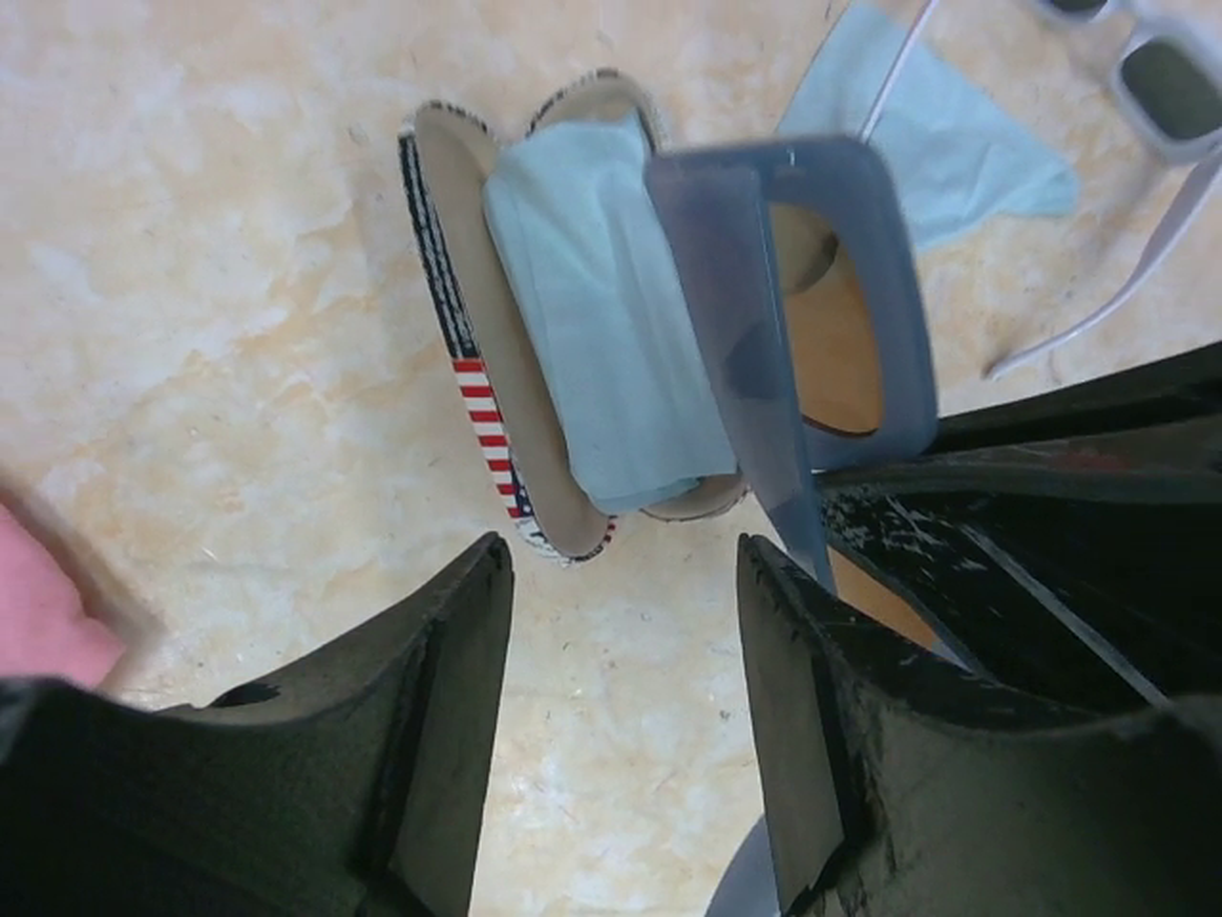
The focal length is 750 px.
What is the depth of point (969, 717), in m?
0.06
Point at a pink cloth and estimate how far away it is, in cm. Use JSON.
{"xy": [48, 639], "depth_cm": 22.9}
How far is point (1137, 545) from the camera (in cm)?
9.8
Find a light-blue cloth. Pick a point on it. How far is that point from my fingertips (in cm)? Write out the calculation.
Where the fingertips would meet: pixel (625, 556), depth ~ 14.9 cm
Light-blue cloth: pixel (575, 228), depth ~ 26.8 cm
Ahead = object depth - fingertip depth = 26.8 - 14.9 = 11.9 cm
Right of the fingertips ~ -1.7 cm
Down from the fingertips ~ -10.2 cm
Straight-line distance = sqrt(ahead**2 + right**2 + down**2) = sqrt(11.9**2 + (-1.7)**2 + (-10.2)**2) = 15.8 cm
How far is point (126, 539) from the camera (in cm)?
25.6
